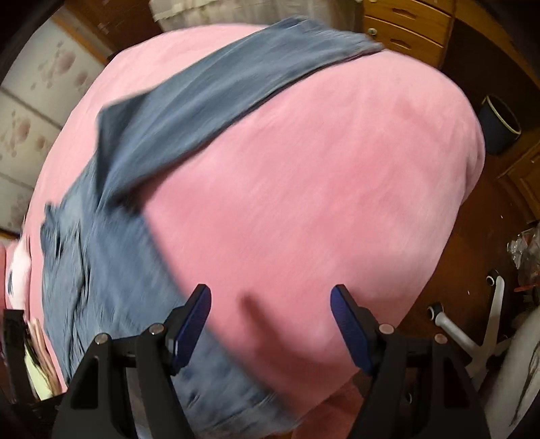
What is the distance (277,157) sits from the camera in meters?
0.160

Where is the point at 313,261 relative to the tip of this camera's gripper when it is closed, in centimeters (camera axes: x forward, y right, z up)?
(1.6, 3.0, 1.6)

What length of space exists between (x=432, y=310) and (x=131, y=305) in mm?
813

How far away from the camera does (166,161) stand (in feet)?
0.624

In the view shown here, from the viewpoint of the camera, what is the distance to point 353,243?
5.53 inches

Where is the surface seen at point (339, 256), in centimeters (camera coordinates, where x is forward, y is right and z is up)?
(14.2, 5.0, -1.7)

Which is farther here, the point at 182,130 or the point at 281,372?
the point at 182,130

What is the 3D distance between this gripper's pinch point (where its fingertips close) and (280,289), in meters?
0.019

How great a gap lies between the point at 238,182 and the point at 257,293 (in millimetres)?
90

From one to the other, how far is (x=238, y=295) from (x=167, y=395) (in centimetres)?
11.3

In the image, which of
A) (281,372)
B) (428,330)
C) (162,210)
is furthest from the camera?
(428,330)

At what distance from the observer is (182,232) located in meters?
0.174

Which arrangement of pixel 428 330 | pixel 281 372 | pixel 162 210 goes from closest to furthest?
pixel 281 372
pixel 162 210
pixel 428 330

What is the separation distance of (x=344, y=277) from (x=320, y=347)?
0.183 ft

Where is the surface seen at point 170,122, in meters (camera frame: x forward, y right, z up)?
(0.200, -0.118, 0.131)

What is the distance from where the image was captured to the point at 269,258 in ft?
0.497

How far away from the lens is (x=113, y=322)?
0.588 feet

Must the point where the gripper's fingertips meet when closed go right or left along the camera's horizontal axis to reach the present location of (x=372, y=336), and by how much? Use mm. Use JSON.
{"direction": "right", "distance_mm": 39}

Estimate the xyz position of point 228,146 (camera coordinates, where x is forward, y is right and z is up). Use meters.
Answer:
(0.175, -0.037, 0.079)

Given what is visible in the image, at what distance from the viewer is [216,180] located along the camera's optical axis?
17.2 cm

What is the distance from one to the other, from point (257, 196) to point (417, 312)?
0.730 meters

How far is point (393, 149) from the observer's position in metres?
0.137

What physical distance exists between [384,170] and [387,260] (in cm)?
6.9

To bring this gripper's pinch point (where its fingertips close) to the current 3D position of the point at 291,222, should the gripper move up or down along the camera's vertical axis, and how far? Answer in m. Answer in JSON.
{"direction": "up", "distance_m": 0.044}

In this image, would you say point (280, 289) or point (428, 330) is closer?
point (280, 289)

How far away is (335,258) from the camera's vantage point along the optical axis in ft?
0.466
